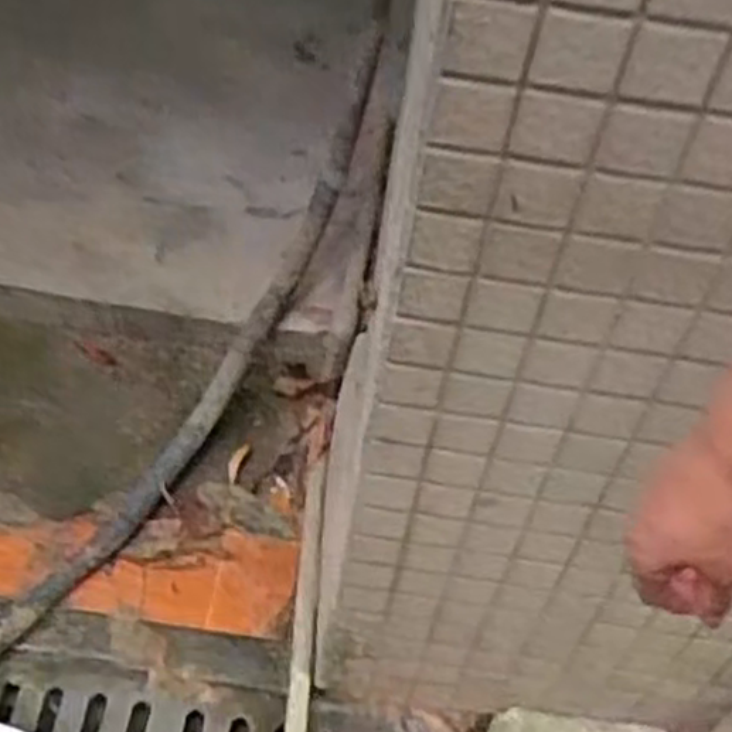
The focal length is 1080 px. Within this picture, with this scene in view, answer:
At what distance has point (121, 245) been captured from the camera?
146.8 cm

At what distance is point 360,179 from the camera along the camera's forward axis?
5.307 feet

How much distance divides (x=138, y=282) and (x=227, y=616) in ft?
1.491

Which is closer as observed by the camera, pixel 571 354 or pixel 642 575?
pixel 642 575

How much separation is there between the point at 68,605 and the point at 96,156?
25.54 inches

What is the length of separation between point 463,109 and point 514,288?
0.146 m

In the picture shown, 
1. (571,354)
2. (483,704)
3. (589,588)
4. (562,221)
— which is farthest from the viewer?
(483,704)

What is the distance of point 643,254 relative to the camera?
69.6 centimetres

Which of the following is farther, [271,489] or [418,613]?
[271,489]

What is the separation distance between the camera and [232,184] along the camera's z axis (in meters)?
1.639

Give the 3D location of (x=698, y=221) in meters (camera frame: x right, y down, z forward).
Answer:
(0.201, -0.087, 0.672)

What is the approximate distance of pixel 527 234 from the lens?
69.4cm

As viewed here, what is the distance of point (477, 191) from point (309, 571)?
2.637 feet

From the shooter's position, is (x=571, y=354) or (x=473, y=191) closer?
(x=473, y=191)

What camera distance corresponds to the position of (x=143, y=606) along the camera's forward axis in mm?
1315

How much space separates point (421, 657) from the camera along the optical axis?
1.172 m

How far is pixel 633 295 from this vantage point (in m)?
0.725

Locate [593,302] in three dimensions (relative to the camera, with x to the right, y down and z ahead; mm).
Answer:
(152, -42, 735)

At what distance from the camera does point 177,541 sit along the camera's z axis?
1.367 meters

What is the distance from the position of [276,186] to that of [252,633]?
2.221ft

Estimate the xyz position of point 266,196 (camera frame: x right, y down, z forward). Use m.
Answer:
(-0.149, -0.251, 1.615)

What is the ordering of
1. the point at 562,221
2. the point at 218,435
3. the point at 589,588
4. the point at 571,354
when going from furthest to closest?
the point at 218,435 → the point at 589,588 → the point at 571,354 → the point at 562,221

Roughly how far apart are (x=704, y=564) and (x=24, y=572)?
39.26 inches
